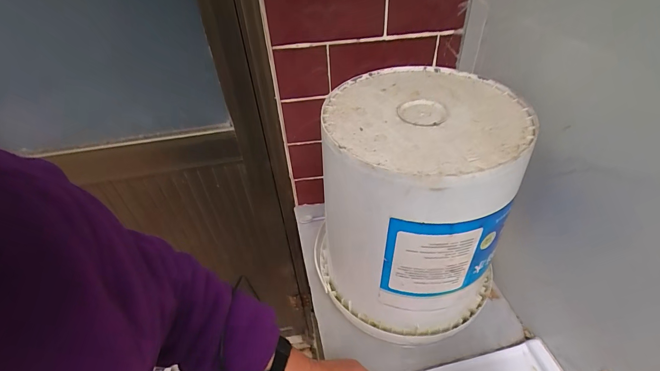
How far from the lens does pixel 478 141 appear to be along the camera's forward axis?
0.382 meters

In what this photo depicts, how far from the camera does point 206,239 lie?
0.873 meters

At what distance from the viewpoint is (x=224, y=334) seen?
1.241ft

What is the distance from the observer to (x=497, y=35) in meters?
0.535

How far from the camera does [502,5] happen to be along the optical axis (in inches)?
19.86

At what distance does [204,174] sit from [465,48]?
1.927 ft

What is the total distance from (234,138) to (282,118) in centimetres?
11.0

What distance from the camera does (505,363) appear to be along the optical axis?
0.538 metres

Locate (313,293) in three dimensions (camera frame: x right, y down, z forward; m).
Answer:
(-0.033, 0.220, 0.679)

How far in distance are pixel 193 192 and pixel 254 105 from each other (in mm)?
270

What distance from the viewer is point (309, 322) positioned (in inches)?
46.67

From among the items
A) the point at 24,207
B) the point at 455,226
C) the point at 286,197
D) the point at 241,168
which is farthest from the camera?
the point at 286,197

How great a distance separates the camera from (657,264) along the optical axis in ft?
1.625

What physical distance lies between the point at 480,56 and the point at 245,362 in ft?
1.975

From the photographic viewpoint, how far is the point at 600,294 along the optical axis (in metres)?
0.535

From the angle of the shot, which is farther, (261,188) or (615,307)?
(261,188)

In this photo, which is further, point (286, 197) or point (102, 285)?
point (286, 197)

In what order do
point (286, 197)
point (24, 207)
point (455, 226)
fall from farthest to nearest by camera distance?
point (286, 197) > point (455, 226) > point (24, 207)

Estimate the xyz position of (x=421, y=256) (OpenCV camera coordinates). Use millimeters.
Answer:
(115, 89, 420)

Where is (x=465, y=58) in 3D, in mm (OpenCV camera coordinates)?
(248, -232, 611)

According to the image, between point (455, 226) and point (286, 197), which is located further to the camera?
point (286, 197)

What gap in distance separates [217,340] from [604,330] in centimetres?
59.6

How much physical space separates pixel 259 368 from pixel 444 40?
1.958ft
